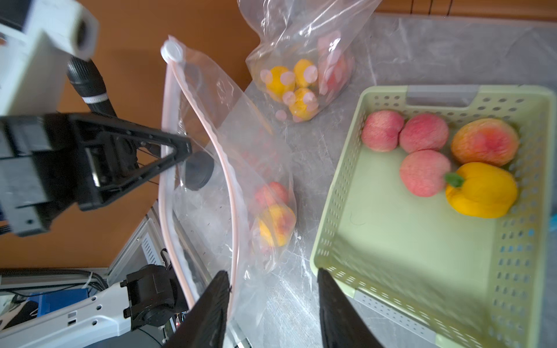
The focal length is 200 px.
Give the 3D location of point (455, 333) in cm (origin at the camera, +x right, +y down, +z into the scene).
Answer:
(20.9, 17.3, 22.3)

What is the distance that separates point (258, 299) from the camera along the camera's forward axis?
14.90 inches

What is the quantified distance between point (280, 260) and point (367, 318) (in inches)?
6.37

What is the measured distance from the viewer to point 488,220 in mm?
267

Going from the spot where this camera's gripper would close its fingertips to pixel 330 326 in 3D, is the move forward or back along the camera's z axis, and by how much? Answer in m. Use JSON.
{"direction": "back", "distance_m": 0.018}

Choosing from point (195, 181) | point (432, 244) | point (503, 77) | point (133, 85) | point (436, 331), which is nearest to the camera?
point (436, 331)

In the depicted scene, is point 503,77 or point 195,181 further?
point 195,181

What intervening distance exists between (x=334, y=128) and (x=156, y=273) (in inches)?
17.67

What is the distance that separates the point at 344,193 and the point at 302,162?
11.9cm

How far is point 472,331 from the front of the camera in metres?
0.239

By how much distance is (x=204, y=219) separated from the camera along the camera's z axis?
20.16 inches

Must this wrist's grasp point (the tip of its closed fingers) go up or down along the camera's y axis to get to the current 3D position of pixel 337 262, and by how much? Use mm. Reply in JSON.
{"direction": "down", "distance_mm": 97}

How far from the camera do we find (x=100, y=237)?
568mm

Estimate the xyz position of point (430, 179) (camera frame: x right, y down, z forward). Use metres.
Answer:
(0.218, 0.012, 0.269)

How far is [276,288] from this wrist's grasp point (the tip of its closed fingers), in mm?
317

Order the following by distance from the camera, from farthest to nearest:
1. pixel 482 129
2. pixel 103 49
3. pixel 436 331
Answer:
pixel 103 49, pixel 482 129, pixel 436 331

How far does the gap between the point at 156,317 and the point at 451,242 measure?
484 millimetres

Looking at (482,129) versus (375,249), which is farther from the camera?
(375,249)

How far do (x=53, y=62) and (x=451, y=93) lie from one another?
427 mm

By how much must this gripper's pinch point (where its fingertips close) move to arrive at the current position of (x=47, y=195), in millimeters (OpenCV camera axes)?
(-141, -35, 27)

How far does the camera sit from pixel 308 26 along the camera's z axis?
11.91 inches

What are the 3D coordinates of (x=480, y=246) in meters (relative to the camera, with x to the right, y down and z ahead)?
(0.281, 0.096, 0.263)

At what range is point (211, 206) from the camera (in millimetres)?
517

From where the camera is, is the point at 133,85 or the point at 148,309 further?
the point at 133,85

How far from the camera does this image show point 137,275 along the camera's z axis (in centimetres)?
35.9

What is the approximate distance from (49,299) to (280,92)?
79.0 cm

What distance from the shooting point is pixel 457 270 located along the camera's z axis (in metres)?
0.265
